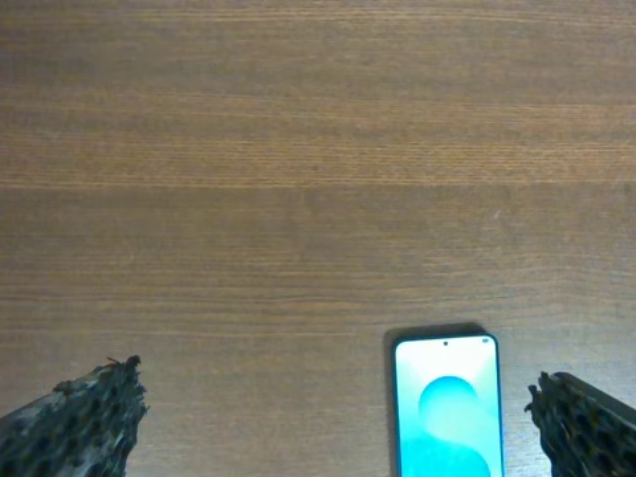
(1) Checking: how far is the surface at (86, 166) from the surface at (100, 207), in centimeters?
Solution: ~3.0 centimeters
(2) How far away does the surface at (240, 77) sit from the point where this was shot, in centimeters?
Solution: ~30.7 centimeters
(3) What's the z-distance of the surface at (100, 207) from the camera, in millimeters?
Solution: ~304 millimeters
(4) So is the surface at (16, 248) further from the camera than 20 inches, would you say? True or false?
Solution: false
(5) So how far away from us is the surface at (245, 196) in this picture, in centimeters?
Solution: ~30.5 centimeters
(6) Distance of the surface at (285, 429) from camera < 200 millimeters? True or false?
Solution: false
